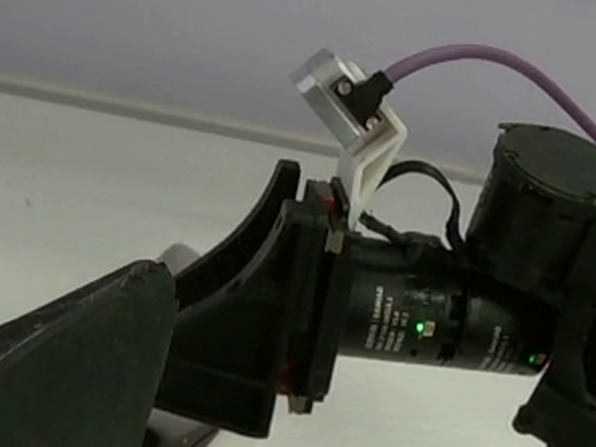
Query: Is point 335,403 at a shallower depth than point 296,27?
Result: yes
Query: Is point 270,200 at a shallower depth than point 145,331?
Result: no
Query: Where along the depth axis is point 174,7, counting from the camera in mm?
Result: 736 millimetres
Query: Report the depth value at point 101,184. In mm, please.
Result: 677 millimetres
Query: In this picture, how far from the camera is point 222,200 in mm?
Result: 703 millimetres
Query: what's the real distance point 101,184 to point 174,7
In mm, please.
Result: 181 millimetres
